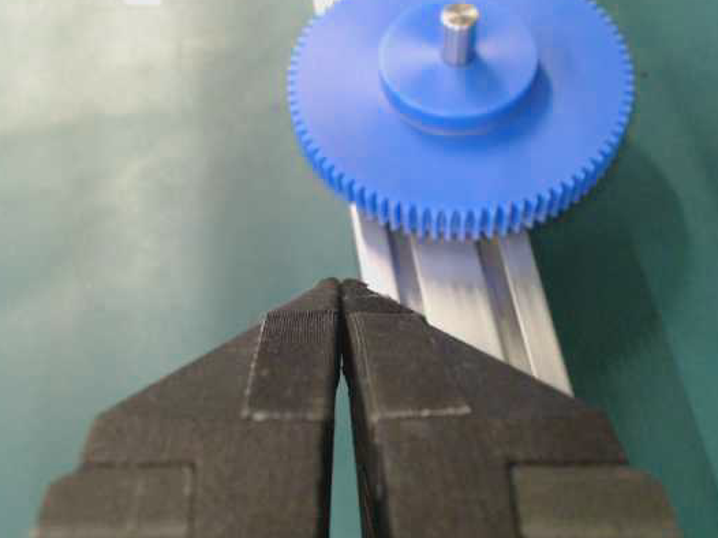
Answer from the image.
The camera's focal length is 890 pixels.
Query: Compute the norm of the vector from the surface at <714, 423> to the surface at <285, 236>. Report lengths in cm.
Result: 16.6 cm
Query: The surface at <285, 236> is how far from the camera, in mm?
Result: 343 mm
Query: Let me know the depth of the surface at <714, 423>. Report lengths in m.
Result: 0.299 m
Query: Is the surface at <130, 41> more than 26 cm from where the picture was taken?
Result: yep
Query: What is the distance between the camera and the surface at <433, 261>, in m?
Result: 0.318 m
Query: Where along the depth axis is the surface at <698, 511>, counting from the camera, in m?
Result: 0.285 m
